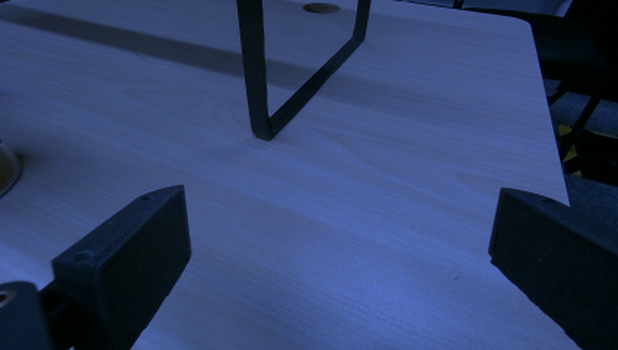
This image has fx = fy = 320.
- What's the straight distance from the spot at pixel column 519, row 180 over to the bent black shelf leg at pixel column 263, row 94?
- about 4 inches
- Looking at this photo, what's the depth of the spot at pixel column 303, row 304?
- about 3 inches
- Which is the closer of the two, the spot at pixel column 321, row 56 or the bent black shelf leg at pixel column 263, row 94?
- the bent black shelf leg at pixel column 263, row 94
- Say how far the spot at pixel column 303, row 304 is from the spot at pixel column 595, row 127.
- about 41 inches
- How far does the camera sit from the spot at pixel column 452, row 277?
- about 4 inches
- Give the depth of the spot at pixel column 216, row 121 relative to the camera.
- about 6 inches
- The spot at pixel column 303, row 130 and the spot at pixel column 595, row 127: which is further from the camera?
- the spot at pixel column 595, row 127
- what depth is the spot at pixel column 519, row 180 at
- about 5 inches
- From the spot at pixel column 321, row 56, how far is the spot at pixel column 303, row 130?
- about 3 inches
